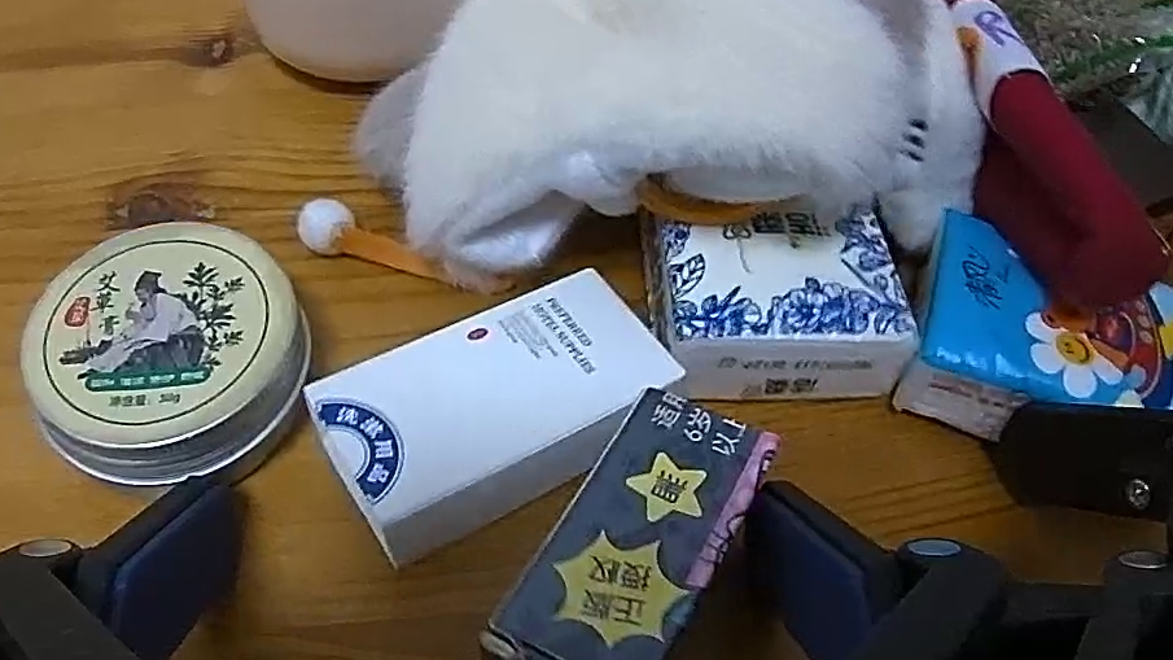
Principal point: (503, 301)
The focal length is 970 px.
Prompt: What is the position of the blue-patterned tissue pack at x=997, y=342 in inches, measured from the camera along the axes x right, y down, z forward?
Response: (3.7, 0.6, 6.5)

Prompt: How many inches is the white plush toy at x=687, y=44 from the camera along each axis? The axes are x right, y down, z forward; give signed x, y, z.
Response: (1.3, -1.4, 6.1)

